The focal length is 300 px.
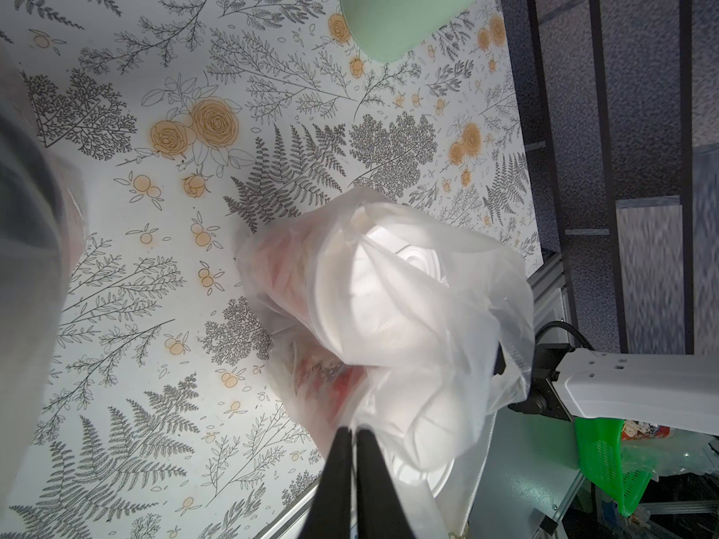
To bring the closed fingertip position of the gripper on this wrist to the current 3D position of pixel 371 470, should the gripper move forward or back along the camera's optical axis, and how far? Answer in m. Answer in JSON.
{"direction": "back", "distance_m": 0.021}

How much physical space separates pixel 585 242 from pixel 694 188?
6.54 inches

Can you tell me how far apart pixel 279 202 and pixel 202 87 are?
113 mm

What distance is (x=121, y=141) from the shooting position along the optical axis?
0.233 meters

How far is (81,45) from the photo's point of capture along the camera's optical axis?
0.709 ft

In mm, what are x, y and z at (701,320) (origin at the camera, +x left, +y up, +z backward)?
(-566, -78, -521)

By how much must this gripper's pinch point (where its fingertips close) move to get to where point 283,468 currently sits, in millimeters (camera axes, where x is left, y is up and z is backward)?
(81, -157, -239)

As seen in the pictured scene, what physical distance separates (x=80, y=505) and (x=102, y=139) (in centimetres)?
27.4

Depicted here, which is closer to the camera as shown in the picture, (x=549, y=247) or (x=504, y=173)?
(x=504, y=173)

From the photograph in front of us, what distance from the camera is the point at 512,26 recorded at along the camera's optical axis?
0.546 m

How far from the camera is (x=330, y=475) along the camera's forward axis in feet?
0.239

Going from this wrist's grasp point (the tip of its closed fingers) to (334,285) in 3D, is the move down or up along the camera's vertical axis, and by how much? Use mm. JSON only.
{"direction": "up", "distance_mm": 43}

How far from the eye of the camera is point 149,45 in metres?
0.239

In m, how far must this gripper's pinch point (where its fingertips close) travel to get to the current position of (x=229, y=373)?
0.239

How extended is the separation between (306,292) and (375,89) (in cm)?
30.0

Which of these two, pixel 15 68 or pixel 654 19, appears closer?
pixel 15 68

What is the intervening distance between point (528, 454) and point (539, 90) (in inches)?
26.18

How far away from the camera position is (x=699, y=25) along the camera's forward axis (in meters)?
0.395

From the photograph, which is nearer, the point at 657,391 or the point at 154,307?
the point at 154,307

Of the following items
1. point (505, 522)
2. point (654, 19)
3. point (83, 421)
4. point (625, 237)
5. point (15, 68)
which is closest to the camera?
point (15, 68)

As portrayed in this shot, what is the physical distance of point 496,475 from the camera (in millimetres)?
574

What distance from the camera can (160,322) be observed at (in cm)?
25.8

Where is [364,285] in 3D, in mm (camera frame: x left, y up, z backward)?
(-2, -7, -146)

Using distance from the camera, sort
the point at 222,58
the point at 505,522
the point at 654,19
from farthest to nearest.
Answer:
the point at 505,522 > the point at 654,19 > the point at 222,58

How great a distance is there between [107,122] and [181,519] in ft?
1.090

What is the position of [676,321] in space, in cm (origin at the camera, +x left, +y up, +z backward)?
(-55.4, -8.6, -54.8)

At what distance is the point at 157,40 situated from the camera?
241 mm
